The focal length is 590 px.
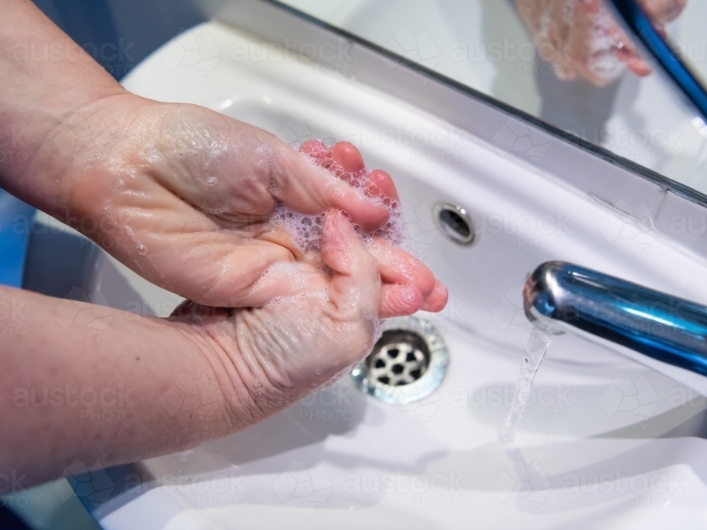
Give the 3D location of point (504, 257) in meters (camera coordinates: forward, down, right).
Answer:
(0.45, -0.01, 0.12)

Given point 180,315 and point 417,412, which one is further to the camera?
point 417,412

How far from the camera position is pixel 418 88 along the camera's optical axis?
471 mm

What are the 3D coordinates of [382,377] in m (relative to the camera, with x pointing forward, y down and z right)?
(0.49, 0.09, 0.02)

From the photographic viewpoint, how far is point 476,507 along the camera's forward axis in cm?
40

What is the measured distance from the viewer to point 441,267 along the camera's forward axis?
503mm

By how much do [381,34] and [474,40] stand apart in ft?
0.25

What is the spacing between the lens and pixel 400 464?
1.44 ft

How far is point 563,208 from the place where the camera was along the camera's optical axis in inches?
16.6

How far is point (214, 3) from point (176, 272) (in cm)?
29

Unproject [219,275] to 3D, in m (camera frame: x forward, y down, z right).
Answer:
(0.37, 0.01, -0.08)

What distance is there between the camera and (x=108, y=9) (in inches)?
25.2

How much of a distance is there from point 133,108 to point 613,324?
1.02 feet

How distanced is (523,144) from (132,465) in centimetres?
34

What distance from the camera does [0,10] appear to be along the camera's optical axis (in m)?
0.40

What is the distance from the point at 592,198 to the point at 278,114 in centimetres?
26

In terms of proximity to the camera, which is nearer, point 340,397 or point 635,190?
point 635,190

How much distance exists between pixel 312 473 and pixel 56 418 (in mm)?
189

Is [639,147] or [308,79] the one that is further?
[308,79]

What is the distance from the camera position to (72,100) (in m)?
0.39

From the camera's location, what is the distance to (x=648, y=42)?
0.41 m
